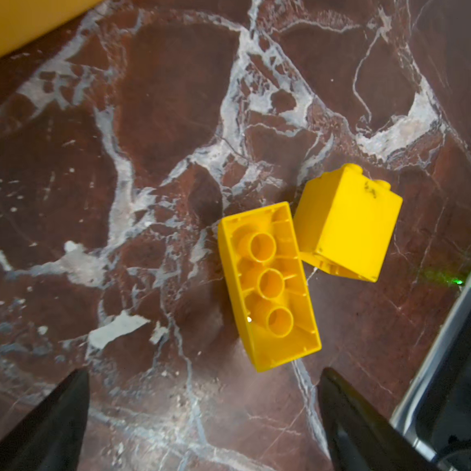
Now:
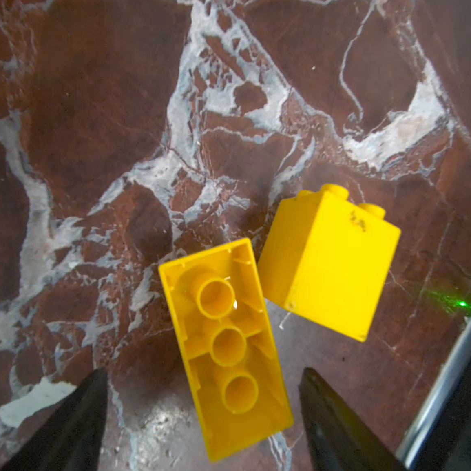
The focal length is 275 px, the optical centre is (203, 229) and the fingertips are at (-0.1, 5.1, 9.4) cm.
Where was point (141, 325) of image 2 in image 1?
[197, 274]
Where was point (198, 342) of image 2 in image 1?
[248, 281]
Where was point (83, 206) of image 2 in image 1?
[156, 179]
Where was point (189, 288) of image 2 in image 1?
[241, 239]
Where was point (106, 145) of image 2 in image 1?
[174, 134]
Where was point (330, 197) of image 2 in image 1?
[349, 171]
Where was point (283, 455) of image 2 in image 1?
[308, 391]
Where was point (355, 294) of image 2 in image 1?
[369, 244]
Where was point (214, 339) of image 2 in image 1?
[260, 277]
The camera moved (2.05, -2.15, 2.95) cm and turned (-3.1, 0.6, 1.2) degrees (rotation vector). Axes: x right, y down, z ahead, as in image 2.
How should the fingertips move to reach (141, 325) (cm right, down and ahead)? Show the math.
Match in image 1: (197, 274)
Lens distortion: small
With the camera's turn undone = (197, 274) rotated by (3.1, -0.6, -1.2) degrees = (195, 259)
Disparity in y = 259 − 325 = -66 px
Pixels from centre = 259 − 229 = 30 px
Depth = (focal length × move down − pixels from centre × move ahead) / disparity = (275 × (-2.15) − 30 × 2.95) / (-66) = (-591.25 − 88.5) / (-66) = -679.75 / (-66) = 10.3 cm
Right of the camera ≈ -2.3 cm
Down from the camera ≈ 3.4 cm
Offset = (right, down, depth) − fingertips = (-2.3, 3.4, 10.3) − (-0.1, 5.1, 9.4) = (-2.2, -1.7, 0.9) cm
Between the fingers? no
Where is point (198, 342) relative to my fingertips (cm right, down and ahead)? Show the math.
Match in image 1: (248, 281)
Lens distortion: small
With the camera's turn undone = (248, 281) rotated by (3.1, -0.6, -1.2) degrees = (246, 265)
Disparity in y = 265 − 342 = -77 px
Pixels from centre = 265 − 229 = 36 px
Depth = (focal length × move down − pixels from centre × move ahead) / disparity = (275 × (-2.15) − 36 × 2.95) / (-77) = (-591.25 − 106.2) / (-77) = -697.45 / (-77) = 9.1 cm
Right of the camera ≈ -0.2 cm
Down from the camera ≈ 3.5 cm
Offset = (right, down, depth) − fingertips = (-0.2, 3.5, 9.1) − (-0.1, 5.1, 9.4) = (-0.1, -1.6, -0.3) cm
Between the fingers? maybe
